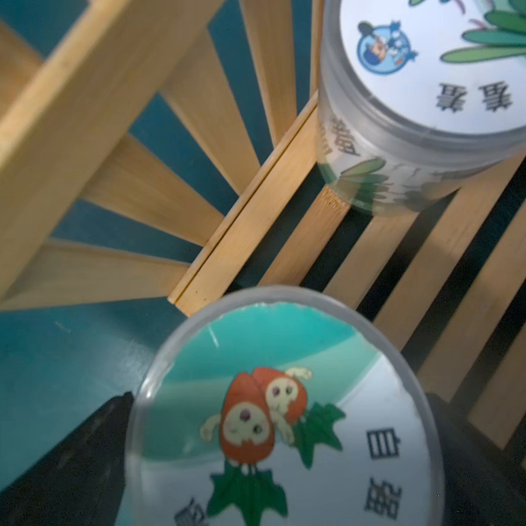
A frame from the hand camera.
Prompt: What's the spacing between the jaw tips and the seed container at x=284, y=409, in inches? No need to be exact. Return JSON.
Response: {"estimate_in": 1}

